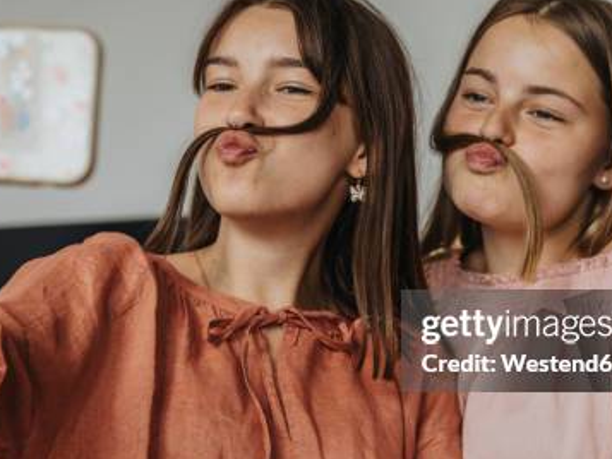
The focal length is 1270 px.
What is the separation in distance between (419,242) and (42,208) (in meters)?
1.90

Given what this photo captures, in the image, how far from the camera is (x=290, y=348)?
42.1 inches

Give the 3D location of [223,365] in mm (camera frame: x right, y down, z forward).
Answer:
(-66, 109, 1018)

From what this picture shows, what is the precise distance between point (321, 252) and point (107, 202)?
175 centimetres

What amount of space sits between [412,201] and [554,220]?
13 cm

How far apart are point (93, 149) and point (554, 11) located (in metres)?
0.64

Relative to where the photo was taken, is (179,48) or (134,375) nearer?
(134,375)

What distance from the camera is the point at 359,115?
45.1 inches

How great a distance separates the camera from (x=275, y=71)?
1084mm

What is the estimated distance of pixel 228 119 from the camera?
105 cm

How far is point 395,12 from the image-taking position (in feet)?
8.29

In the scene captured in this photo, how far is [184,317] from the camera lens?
3.34ft

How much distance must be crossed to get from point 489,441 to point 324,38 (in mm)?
376

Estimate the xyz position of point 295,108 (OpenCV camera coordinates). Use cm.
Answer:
(-1, -10, 108)

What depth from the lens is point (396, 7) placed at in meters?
2.53

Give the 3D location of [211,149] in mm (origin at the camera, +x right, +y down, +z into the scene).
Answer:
(-79, -67, 1066)

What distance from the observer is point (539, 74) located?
1.14 meters

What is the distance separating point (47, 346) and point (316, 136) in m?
0.32

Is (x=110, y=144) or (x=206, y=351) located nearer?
(x=206, y=351)

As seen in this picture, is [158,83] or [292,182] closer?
[292,182]

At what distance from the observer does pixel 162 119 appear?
284 centimetres
